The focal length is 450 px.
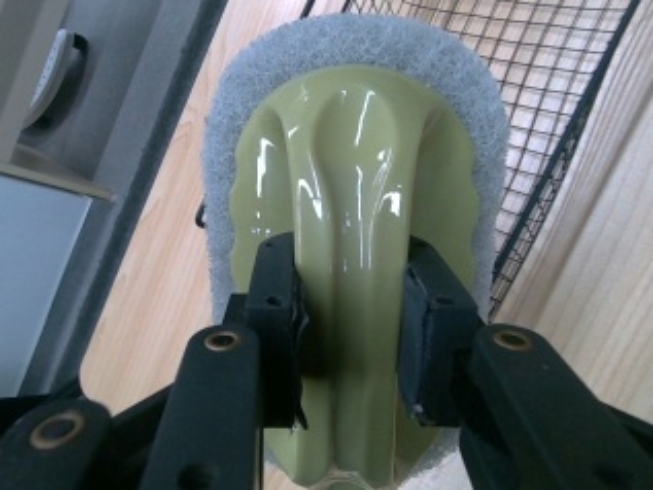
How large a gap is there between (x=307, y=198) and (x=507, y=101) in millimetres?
251

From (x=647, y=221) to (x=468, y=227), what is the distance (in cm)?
19.0

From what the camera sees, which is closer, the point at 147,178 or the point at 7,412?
the point at 7,412

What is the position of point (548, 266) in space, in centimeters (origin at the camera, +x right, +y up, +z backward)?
(12.9, -1.3, -26.9)

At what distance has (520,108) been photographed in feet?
0.942

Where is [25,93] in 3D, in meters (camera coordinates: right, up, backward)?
(-0.801, 0.404, -1.132)

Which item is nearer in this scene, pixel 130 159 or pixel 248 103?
pixel 248 103

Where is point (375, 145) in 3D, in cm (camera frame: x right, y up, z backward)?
(0.9, 1.9, -8.6)

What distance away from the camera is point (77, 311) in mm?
1401

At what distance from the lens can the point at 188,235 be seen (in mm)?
410

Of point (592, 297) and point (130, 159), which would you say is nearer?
point (592, 297)

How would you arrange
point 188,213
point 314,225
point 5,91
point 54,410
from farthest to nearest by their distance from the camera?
1. point 5,91
2. point 188,213
3. point 314,225
4. point 54,410

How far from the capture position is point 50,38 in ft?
3.732

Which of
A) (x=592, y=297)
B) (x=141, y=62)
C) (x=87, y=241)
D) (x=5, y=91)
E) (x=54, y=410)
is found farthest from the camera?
(x=141, y=62)

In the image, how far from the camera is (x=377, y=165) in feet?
0.281

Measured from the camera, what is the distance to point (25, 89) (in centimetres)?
112.8

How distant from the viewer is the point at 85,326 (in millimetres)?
1414

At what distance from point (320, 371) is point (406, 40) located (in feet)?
0.251

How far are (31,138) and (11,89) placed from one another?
0.716 meters

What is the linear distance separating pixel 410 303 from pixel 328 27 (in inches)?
2.49

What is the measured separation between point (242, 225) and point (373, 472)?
2.52 inches

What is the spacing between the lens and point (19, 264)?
1223 millimetres

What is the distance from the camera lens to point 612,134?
0.262 metres
